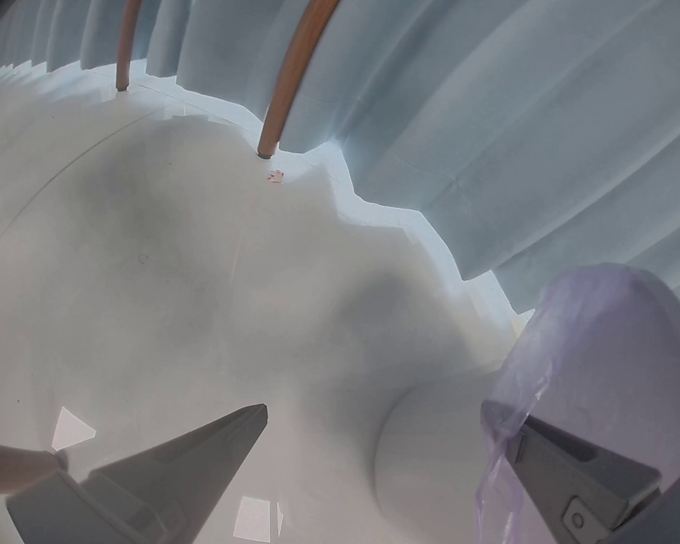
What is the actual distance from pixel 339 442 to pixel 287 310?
13.4cm

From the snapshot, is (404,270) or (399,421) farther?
(404,270)

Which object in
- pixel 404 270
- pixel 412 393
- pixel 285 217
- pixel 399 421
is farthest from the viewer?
pixel 404 270

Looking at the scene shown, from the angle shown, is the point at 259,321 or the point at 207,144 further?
the point at 207,144

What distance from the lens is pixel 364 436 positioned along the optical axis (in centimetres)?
18.5

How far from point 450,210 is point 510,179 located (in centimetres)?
11.6

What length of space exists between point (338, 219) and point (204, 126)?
26.5 centimetres

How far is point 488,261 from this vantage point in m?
0.310

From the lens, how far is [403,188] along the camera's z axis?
33.7 centimetres

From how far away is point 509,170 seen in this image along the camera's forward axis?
248 millimetres

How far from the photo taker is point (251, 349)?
188 millimetres

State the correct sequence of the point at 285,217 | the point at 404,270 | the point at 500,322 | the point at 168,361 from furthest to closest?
the point at 500,322 > the point at 404,270 > the point at 285,217 > the point at 168,361

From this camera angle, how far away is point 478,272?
330 millimetres

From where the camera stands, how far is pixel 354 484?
15.4cm

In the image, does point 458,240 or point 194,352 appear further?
point 458,240

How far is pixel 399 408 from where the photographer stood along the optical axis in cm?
20.8

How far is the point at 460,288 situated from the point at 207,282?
0.407 m

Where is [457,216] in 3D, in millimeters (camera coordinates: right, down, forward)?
(192, -96, 347)

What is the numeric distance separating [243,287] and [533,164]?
1.219 feet

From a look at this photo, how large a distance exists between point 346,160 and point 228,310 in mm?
305

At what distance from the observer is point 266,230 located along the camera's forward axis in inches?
10.29

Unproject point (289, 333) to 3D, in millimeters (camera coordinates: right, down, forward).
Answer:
(-48, 57, 211)

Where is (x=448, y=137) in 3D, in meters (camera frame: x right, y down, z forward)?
(0.137, -0.180, 0.258)
